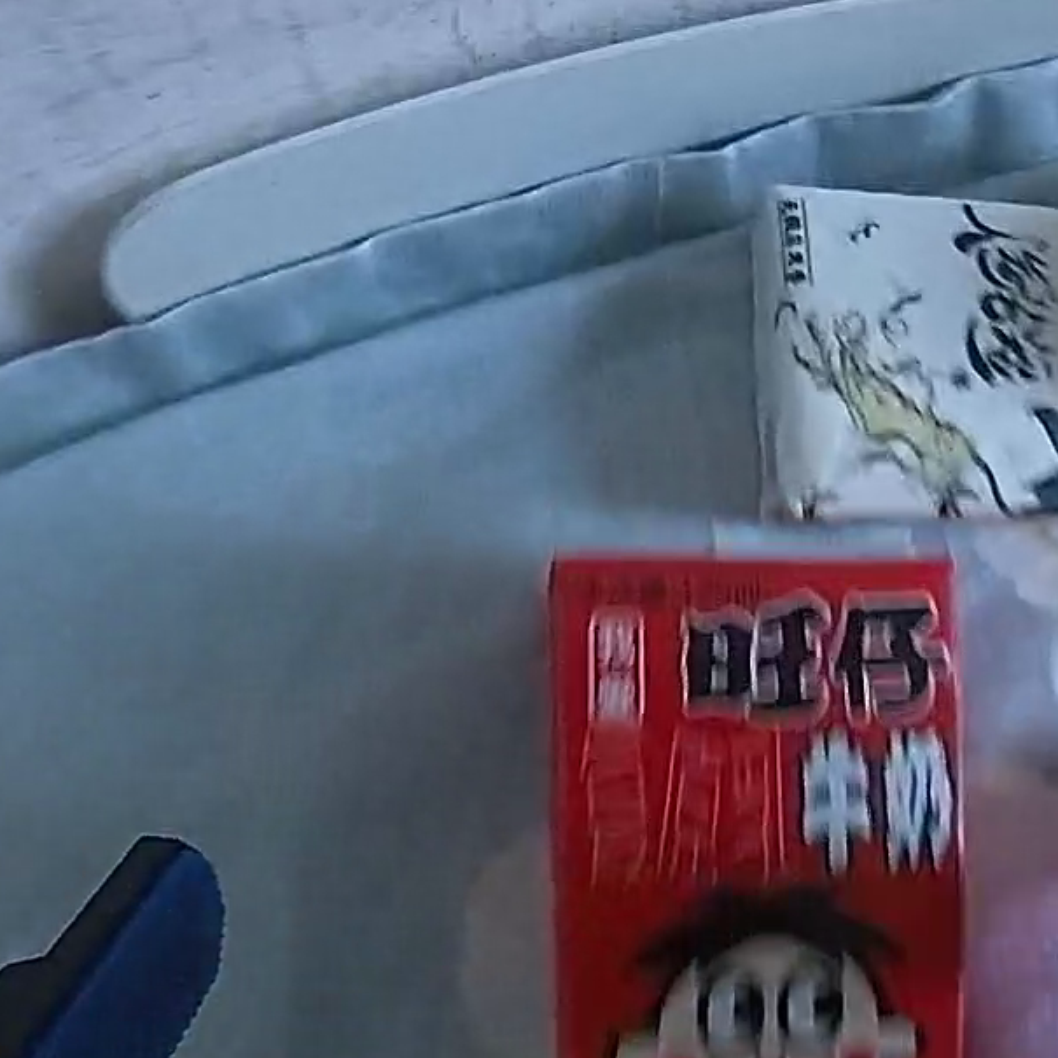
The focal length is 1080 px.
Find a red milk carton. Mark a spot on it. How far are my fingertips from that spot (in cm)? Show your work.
Where the fingertips would meet: pixel (642, 881), depth ~ 13.1 cm
Red milk carton: pixel (751, 717), depth ~ 12.2 cm
Ahead = object depth - fingertip depth = 12.2 - 13.1 = -0.9 cm
Right of the fingertips ~ 1.2 cm
Down from the fingertips ~ -2.1 cm
Straight-line distance = sqrt(ahead**2 + right**2 + down**2) = sqrt((-0.9)**2 + 1.2**2 + (-2.1)**2) = 2.6 cm
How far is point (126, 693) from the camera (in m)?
0.150
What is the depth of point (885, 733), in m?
0.123
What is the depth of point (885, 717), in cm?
12.3
